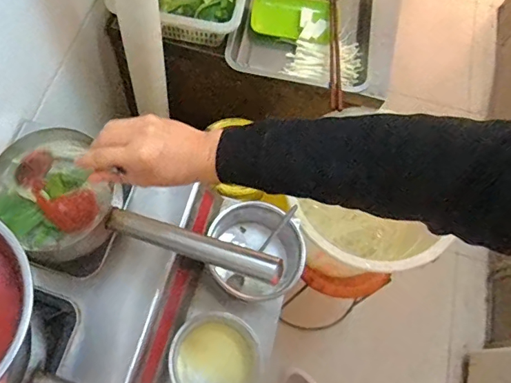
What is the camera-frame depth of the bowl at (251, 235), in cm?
77.2
